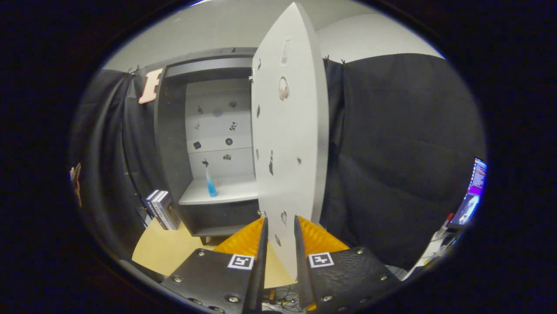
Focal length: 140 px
Input: How far back from the lens is the spot at pixel column 247, row 146?
(A) 28.8 inches (B) 8.0 inches (C) 15.1 inches (D) 54.8 inches
Output: A
Input: What's the length of the vector from the spot at pixel column 206, row 102 to the spot at pixel column 236, row 63?
(A) 8.8 inches (B) 13.2 inches
Output: B
Input: The bottle near column 211, row 183 is how far from the camera?
(A) 20.6 inches (B) 45.1 inches
Output: A
Input: Work out how far the spot at pixel column 206, row 102 is from the camera's viewpoint.
(A) 23.8 inches (B) 42.5 inches
Output: A
